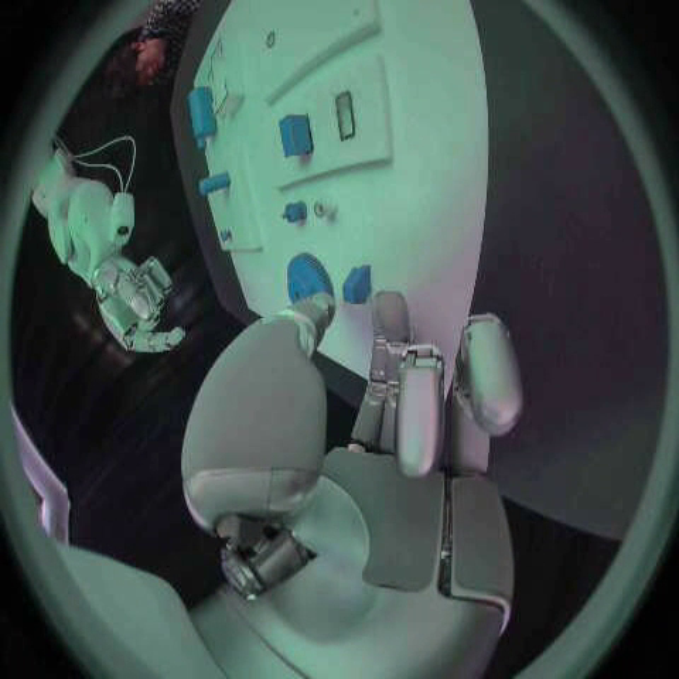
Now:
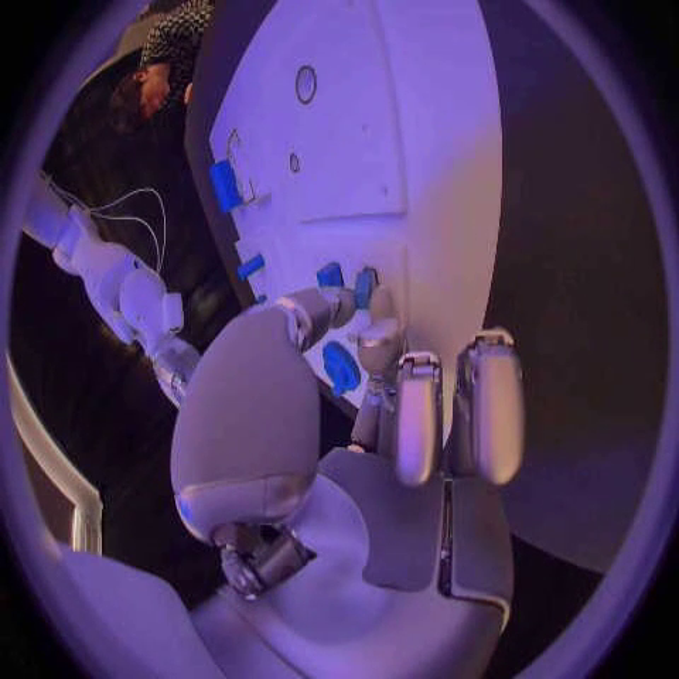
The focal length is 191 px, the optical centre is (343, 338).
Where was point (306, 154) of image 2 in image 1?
[283, 27]
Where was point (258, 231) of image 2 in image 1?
[227, 151]
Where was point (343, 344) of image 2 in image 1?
[310, 251]
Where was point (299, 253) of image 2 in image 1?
[265, 143]
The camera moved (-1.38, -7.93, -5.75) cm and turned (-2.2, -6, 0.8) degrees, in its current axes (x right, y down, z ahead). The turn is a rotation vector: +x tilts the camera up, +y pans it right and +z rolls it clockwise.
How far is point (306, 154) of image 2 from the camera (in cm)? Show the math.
Same point in image 1: (283, 27)
Lens distortion: too large to triangulate
Depth by eye ≈ 11.7 cm
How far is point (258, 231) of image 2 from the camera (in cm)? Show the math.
Same point in image 1: (227, 151)
Lens distortion: too large to triangulate
Depth by eye ≈ 24.2 cm
